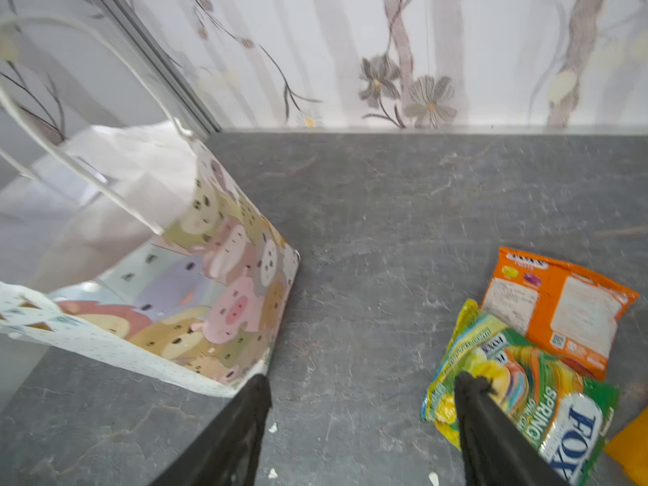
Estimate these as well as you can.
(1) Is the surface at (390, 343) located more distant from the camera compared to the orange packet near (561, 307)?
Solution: yep
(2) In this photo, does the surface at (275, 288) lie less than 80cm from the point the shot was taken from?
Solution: yep
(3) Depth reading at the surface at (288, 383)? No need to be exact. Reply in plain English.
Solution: In this image, the depth of the surface at (288, 383) is roughly 37cm.
